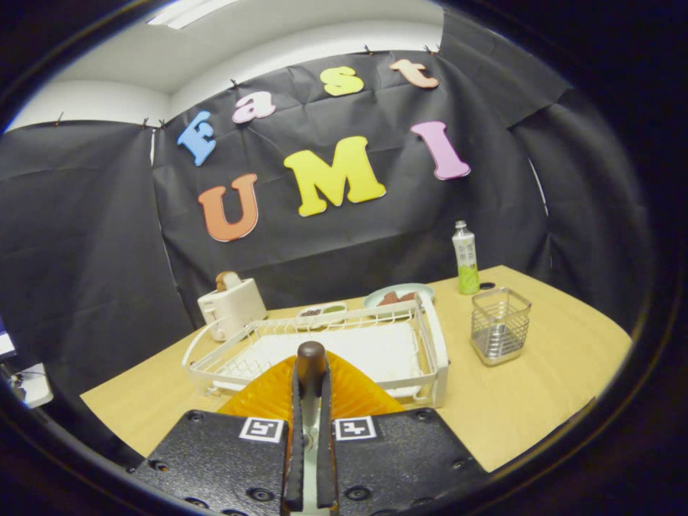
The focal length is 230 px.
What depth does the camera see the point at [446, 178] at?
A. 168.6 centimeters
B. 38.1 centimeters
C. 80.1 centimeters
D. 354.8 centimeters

C. 80.1 centimeters

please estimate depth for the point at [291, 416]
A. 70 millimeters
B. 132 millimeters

A. 70 millimeters

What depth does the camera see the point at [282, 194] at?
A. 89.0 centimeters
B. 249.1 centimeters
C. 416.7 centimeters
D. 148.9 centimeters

A. 89.0 centimeters

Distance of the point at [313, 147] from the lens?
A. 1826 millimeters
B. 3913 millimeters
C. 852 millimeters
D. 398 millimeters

C. 852 millimeters

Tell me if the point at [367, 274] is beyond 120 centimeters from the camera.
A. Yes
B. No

B. No

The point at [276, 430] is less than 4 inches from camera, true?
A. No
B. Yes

B. Yes

